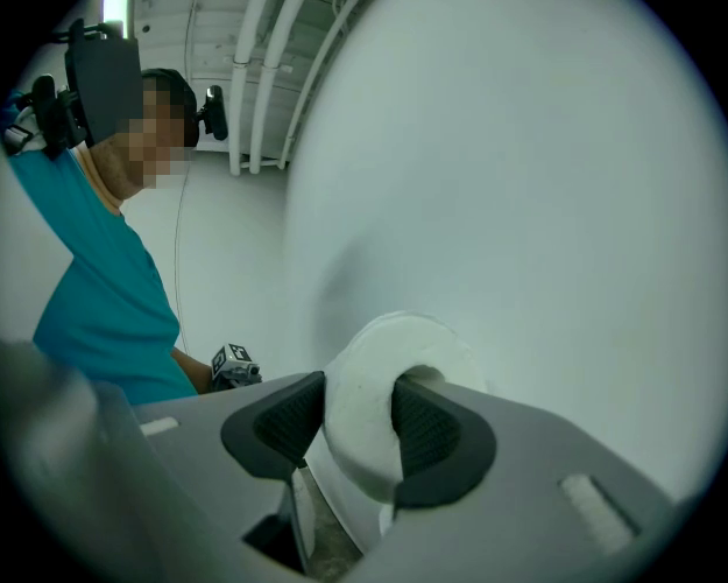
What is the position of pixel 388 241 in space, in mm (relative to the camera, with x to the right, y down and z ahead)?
(33, -68, 233)

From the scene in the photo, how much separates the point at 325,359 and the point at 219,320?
100.2 centimetres

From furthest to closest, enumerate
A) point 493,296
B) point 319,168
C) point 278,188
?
1. point 278,188
2. point 319,168
3. point 493,296

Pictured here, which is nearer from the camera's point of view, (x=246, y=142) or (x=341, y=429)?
(x=341, y=429)

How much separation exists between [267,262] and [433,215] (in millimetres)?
1322

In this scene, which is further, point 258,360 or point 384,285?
point 258,360

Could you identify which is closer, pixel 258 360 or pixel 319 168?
pixel 319 168

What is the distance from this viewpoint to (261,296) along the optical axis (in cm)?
115.1

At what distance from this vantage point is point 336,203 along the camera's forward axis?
0.387m

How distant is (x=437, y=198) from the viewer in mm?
161

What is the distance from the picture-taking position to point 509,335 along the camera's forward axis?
0.364 feet

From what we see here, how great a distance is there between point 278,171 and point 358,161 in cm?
161.5

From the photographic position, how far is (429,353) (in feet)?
0.330

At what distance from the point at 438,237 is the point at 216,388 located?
0.458m

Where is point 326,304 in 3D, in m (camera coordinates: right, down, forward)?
(-0.097, 0.035, 0.449)

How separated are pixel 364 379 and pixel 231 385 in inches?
13.47

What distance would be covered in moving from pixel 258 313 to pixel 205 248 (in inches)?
24.54

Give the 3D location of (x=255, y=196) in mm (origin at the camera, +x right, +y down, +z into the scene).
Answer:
(-922, -804, 1247)

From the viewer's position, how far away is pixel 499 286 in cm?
11.8

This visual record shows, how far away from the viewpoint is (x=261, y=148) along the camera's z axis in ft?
3.624

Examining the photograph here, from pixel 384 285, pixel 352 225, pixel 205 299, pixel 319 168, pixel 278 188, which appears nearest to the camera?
pixel 384 285

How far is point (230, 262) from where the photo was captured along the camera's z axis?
3.544 feet

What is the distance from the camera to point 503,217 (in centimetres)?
11.0
